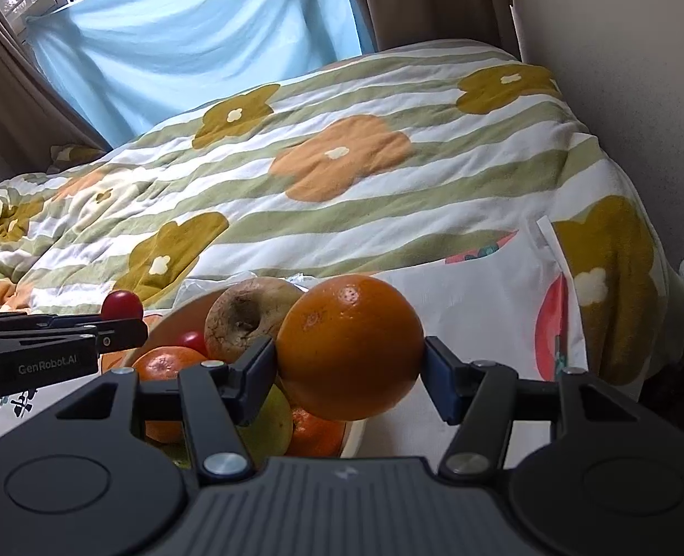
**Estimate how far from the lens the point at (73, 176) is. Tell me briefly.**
The point at (73, 176) sits 48.2 in from the camera.

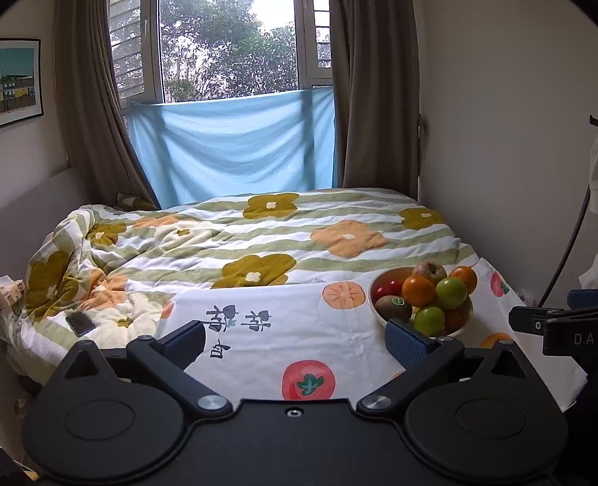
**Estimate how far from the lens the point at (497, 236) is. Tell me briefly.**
The point at (497, 236) sits 37.6 in from the camera.

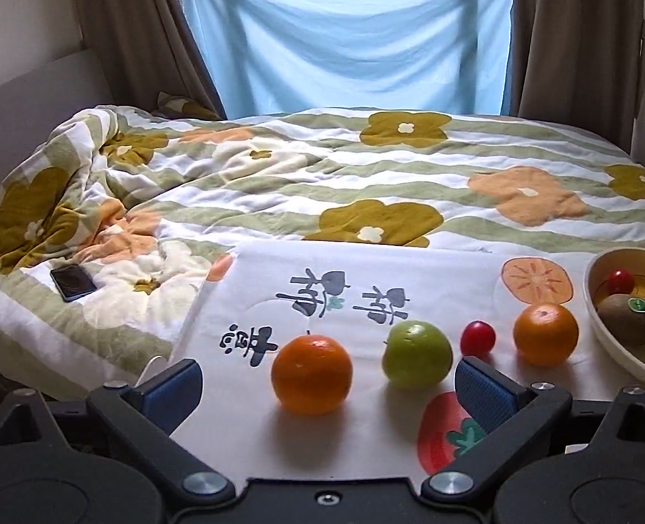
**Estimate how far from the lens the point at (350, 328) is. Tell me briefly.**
The point at (350, 328) sits 14.9 in from the camera.

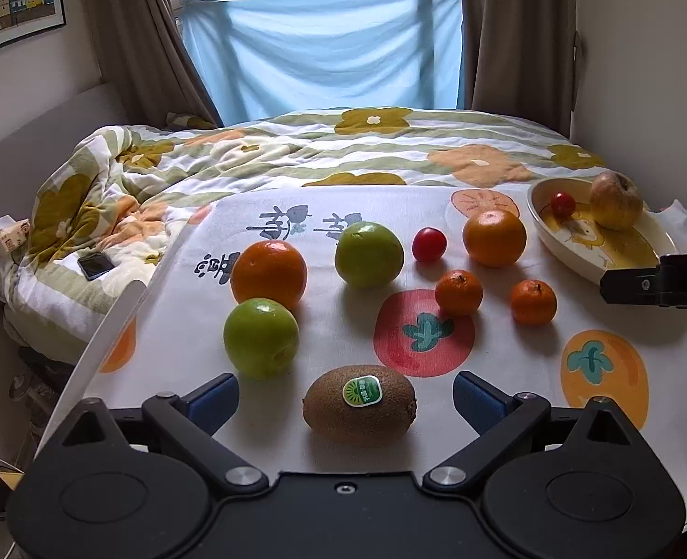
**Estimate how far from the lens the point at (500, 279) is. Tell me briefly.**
The point at (500, 279) sits 11.2 in from the camera.

